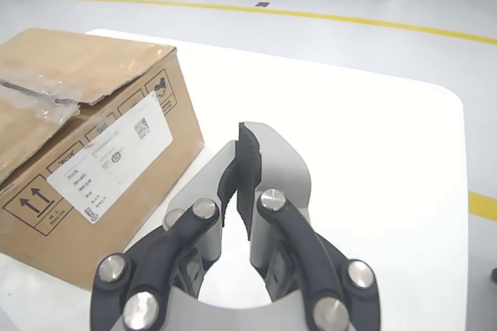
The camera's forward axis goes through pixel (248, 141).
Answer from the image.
- Using the camera axes x right, y down, z forward, what are the x, y, z coordinates of the white label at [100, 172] in inches?
= (-5.2, 1.0, 9.3)
